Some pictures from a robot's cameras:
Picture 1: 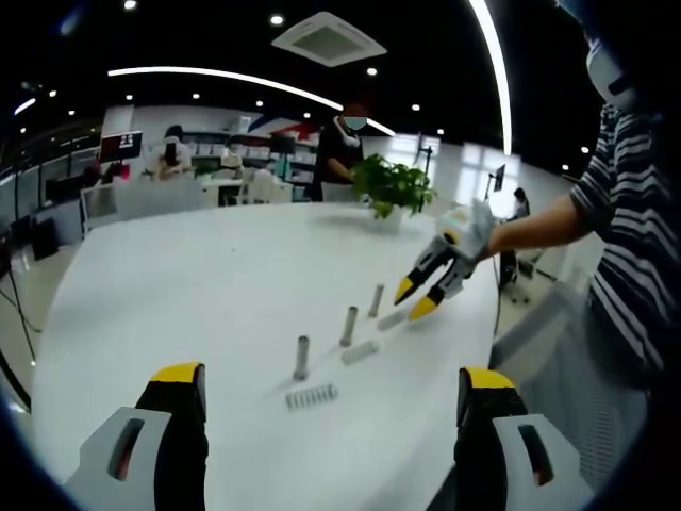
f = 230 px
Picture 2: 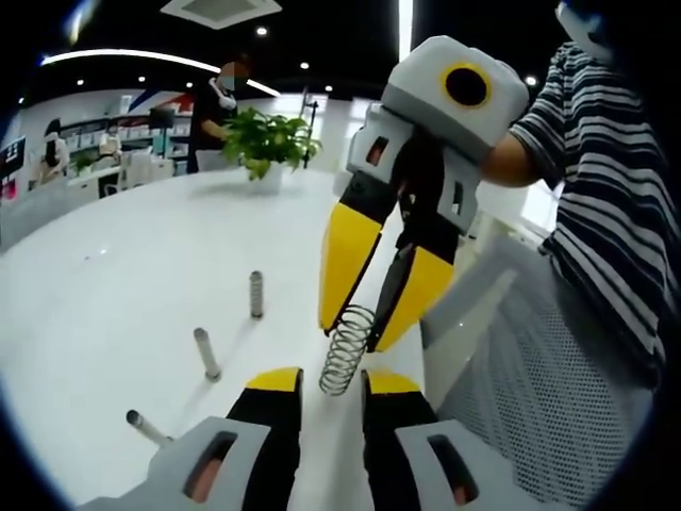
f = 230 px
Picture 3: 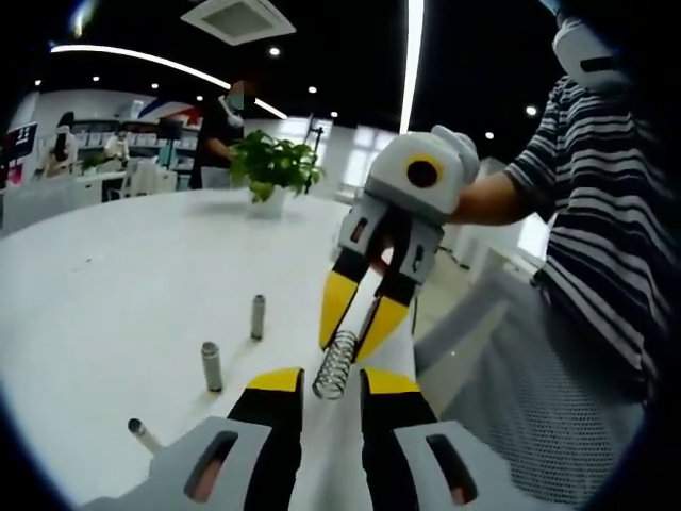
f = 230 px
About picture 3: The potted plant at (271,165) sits 29.2 in from the camera.
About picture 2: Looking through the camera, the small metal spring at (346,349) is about 3.4 in away.
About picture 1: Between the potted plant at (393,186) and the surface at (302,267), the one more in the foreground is the surface at (302,267).
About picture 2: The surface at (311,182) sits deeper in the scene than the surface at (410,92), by 42.7 in.
